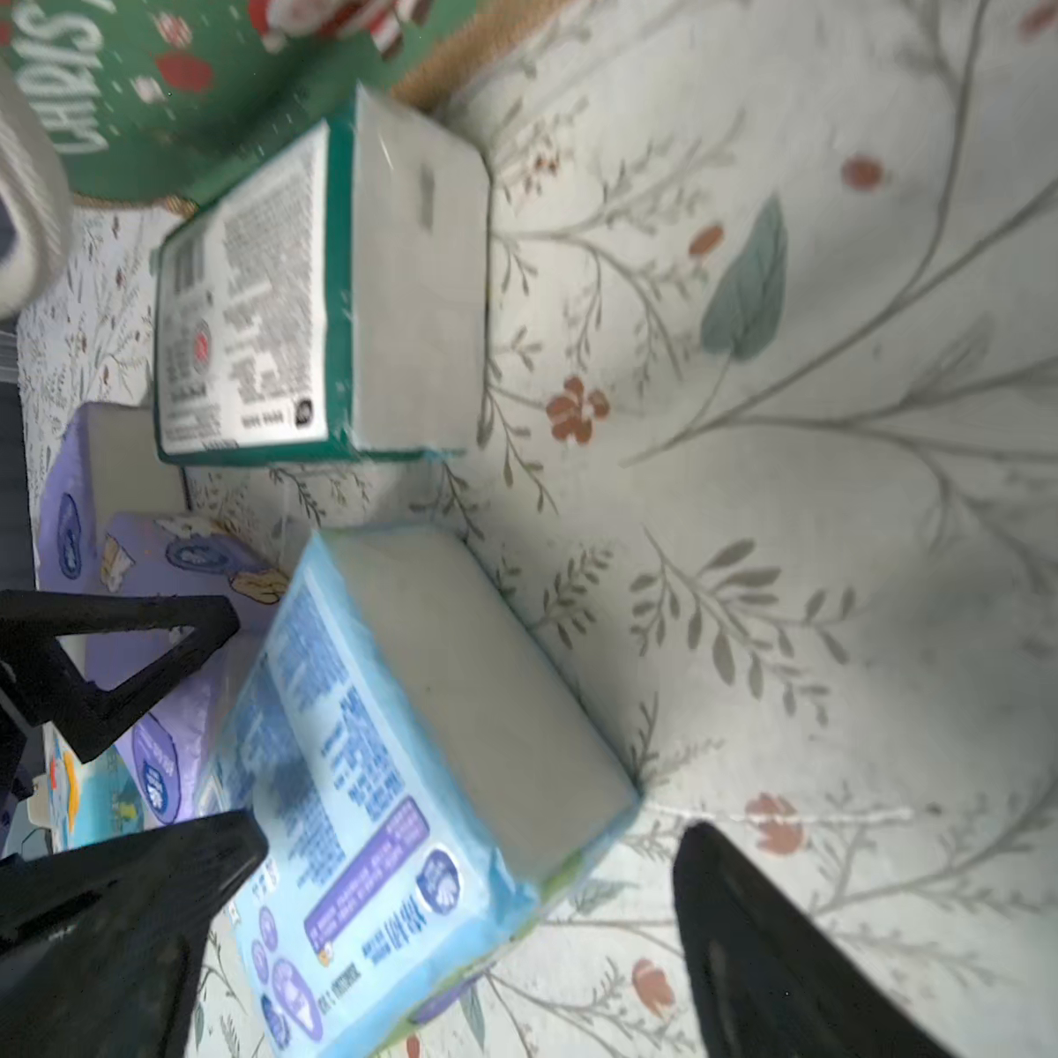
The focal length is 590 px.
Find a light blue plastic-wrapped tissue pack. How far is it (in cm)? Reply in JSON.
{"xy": [420, 765], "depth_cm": 12.4}
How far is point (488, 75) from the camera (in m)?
0.185
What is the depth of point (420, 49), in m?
0.189
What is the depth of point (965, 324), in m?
0.107
